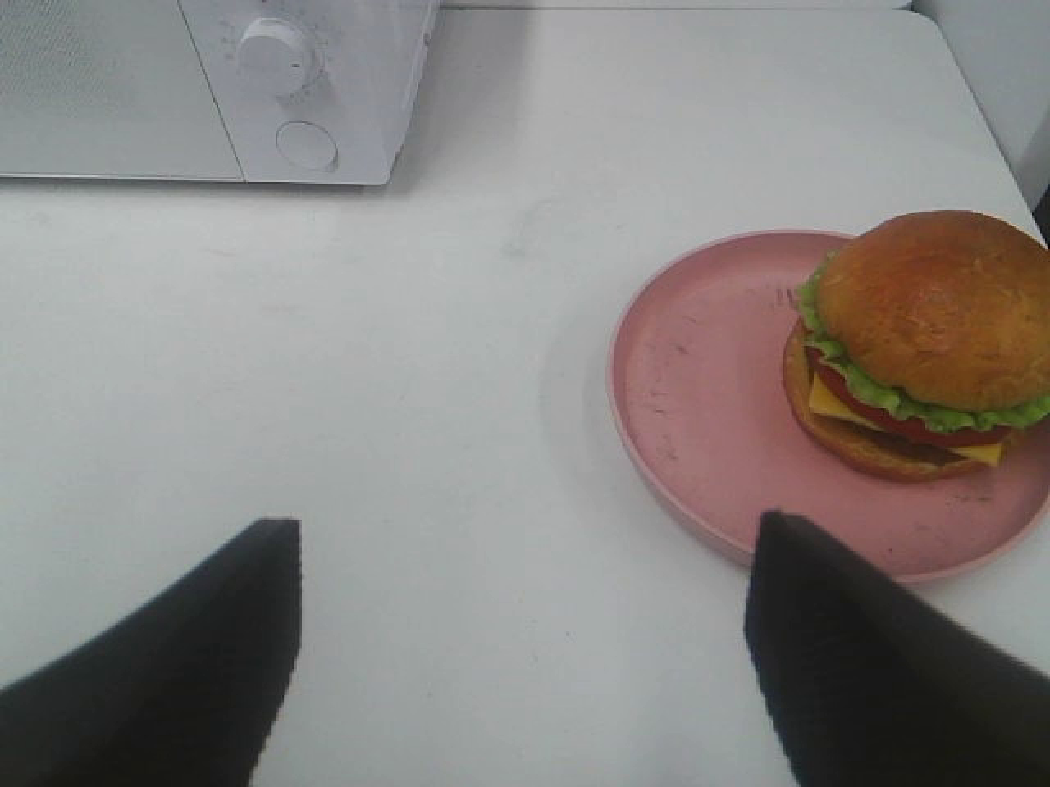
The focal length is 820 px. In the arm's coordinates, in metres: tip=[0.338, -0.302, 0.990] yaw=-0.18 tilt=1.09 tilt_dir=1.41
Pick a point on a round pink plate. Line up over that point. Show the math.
Round pink plate: pixel (706, 409)
Going straight down, the gripper lands: below the picture
Offset right in the picture ≈ 0.090 m
Offset up in the picture ≈ 0.198 m
Picture right, in the arm's axes = (cos(yaw), sin(yaw)) = (cos(-0.18), sin(-0.18)) = (0.984, -0.179)
Picture up, in the arm's axes = (-sin(yaw), cos(yaw)) = (0.179, 0.984)
Move = offset right × picture right + offset up × picture up = 0.090 × (0.984, -0.179) + 0.198 × (0.179, 0.984) = (0.124, 0.179) m
New position = tip + move = (0.338, -0.302) + (0.124, 0.179) = (0.462, -0.123) m
Length of the move = √(0.124² + 0.179²) = 0.218 m
Lined up before moving (within 0.02 m)? 0.218 ≥ 0.02, so no
